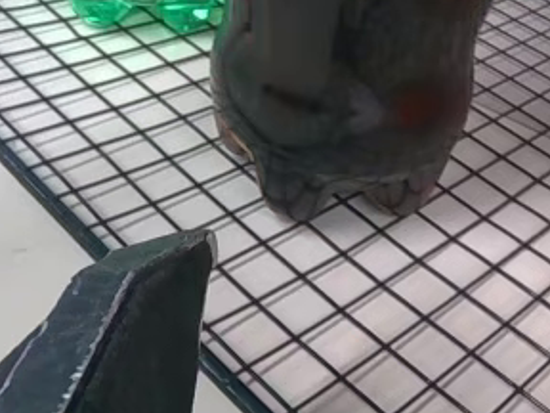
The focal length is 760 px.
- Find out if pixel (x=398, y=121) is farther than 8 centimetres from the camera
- yes
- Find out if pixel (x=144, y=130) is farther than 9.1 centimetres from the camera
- yes
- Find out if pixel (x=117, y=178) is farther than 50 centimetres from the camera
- no
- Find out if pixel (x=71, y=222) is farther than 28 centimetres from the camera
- no
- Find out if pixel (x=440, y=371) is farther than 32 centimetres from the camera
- no
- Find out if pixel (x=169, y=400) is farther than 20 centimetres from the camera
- no
